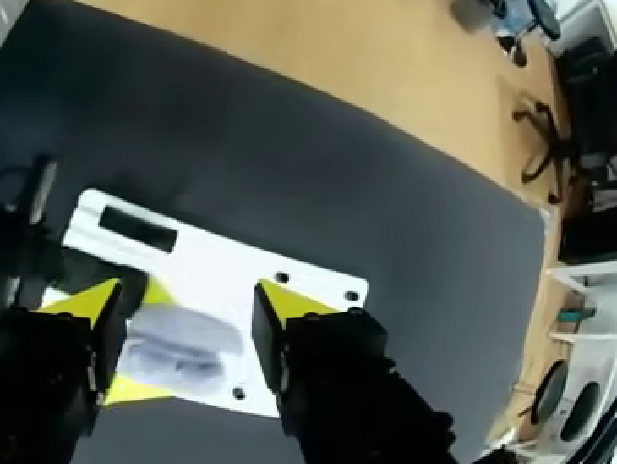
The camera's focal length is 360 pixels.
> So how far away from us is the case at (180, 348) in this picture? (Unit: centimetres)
The camera is 13.5 cm from the case at (180, 348).
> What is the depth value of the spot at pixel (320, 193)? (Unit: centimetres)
Around 36.9 cm.
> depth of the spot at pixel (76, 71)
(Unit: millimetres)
It's 274 mm away.
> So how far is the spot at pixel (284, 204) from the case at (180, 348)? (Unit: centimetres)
Approximately 23.2 cm.
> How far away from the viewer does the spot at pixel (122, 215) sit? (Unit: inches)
The spot at pixel (122, 215) sits about 10.3 in away.
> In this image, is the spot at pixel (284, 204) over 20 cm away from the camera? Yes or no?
yes
